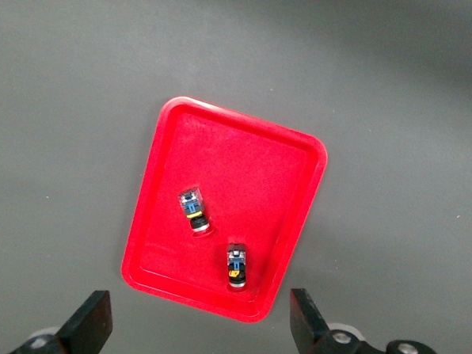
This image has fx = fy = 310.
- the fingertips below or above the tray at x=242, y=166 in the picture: below
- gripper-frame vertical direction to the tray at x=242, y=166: up
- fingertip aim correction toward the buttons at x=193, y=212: left by 3.3 centimetres and up by 0.4 centimetres
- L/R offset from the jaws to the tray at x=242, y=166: right by 4.5 centimetres
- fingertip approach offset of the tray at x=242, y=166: 34.5 centimetres
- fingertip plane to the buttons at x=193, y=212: 31.8 centimetres
